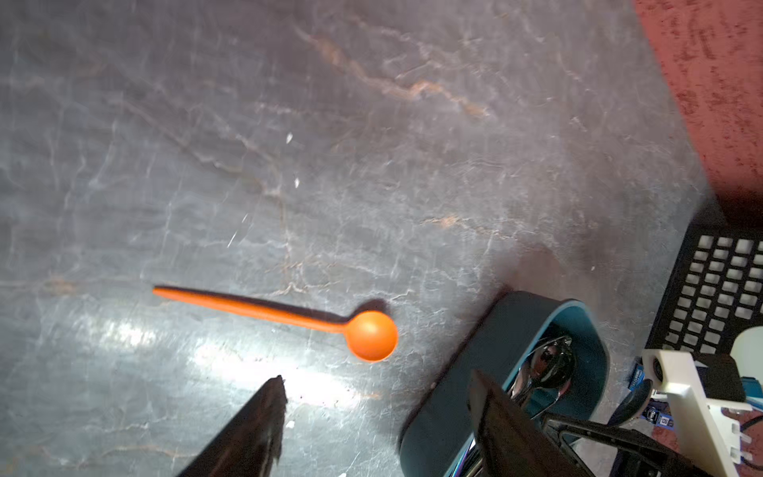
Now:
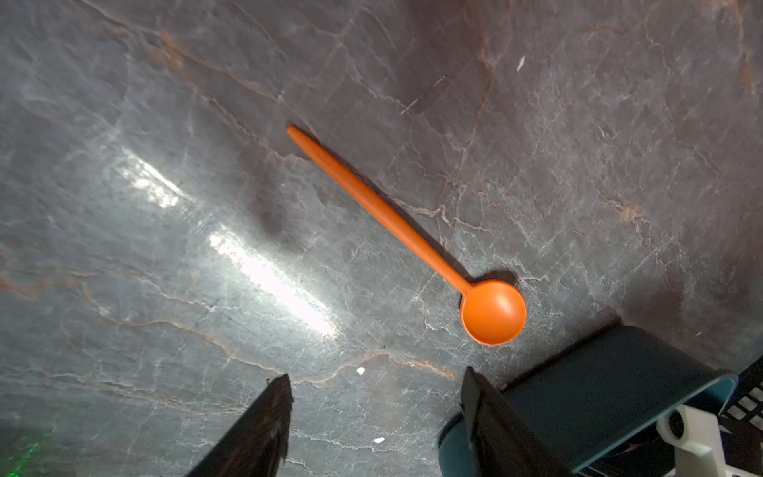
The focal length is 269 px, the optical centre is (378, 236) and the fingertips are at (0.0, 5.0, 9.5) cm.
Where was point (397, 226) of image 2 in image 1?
[262, 311]
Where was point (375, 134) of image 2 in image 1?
[216, 265]
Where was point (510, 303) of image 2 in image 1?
[376, 324]
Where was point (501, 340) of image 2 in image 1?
[385, 354]
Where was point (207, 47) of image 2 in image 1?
[84, 272]
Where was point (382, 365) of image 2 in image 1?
[307, 412]
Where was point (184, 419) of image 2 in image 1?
out of view
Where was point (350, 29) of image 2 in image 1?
[171, 221]
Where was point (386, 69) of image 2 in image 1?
[205, 229]
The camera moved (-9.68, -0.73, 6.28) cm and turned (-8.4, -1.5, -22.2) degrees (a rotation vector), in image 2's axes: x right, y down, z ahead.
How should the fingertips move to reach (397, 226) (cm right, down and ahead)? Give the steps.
In image 1: (262, 311)
Lens distortion: small
Without the rotation = (262, 311) rotated by (8.4, 1.5, 22.2) degrees = (260, 224)
Shift in x = 260 - 397 = -137 px
Pixels from centre = 260 - 378 = -118 px
Depth = (focal length * move right - pixels from centre * move ahead) / shift = (269 * (-9.68) - (-118) * 6.28) / (-137) = (-2603.92 - (-741.04)) / (-137) = -1862.88 / (-137) = 13.6 cm
Right of the camera = (x - centre x) * depth / focal length = (397 - 378) * 13.6 / 269 = 1.0 cm
Down from the camera = (y - centre y) * depth / focal length = (226 - 236) * 13.6 / 269 = -0.5 cm
Offset = (right, down, depth) - fingertips = (1.0, -0.5, 13.6) - (0.0, 5.0, 9.5) = (1.0, -5.5, 4.1) cm
Between the fingers? no
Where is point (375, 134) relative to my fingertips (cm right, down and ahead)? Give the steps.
In image 1: (216, 265)
Lens distortion: small
Without the rotation = (216, 265) rotated by (8.4, 1.5, 22.2) degrees = (232, 165)
Shift in x = 232 - 375 = -143 px
Pixels from centre = 232 - 378 = -146 px
Depth = (focal length * move right - pixels from centre * move ahead) / shift = (269 * (-9.68) - (-146) * 6.28) / (-143) = (-2603.92 - (-916.88)) / (-143) = -1687.04 / (-143) = 11.8 cm
Right of the camera ≈ -0.1 cm
Down from the camera ≈ -4.2 cm
Offset = (right, down, depth) - fingertips = (-0.1, -4.2, 11.8) - (0.0, 5.0, 9.5) = (-0.1, -9.2, 2.3) cm
Between the fingers? no
